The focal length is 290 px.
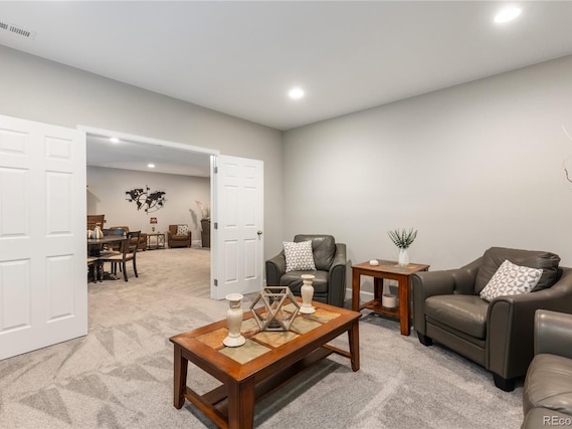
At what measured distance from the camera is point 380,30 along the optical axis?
2.29 m

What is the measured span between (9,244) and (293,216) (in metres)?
3.51

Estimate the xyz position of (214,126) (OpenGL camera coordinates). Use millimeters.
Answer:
(-993, 1232, -4107)

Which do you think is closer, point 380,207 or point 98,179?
point 380,207

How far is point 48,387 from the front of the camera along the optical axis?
2048 mm

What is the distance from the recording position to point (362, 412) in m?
1.79

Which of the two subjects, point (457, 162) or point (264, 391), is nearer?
point (264, 391)

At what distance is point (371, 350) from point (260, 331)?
1234mm

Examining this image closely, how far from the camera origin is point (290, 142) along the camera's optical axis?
5.01 m

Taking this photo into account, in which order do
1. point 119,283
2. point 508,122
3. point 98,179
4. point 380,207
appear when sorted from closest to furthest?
point 508,122 → point 380,207 → point 119,283 → point 98,179

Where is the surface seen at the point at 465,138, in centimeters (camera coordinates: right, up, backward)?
(197, 84, -322)

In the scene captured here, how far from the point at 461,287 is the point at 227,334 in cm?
225

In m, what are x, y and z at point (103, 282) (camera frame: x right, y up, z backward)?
(-3.09, -1.15, -4.99)

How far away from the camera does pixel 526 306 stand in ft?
6.40

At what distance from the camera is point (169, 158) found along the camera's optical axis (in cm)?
717

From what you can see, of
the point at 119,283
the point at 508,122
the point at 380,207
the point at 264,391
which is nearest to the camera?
the point at 264,391

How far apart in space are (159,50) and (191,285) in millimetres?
3468

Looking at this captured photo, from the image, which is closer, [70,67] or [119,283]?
[70,67]

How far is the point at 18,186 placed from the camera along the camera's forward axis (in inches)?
98.0

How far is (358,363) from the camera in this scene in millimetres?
2234

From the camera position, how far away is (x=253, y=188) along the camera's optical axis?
450 cm

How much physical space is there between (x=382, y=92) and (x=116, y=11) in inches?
107

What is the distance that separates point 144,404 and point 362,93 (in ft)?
11.8
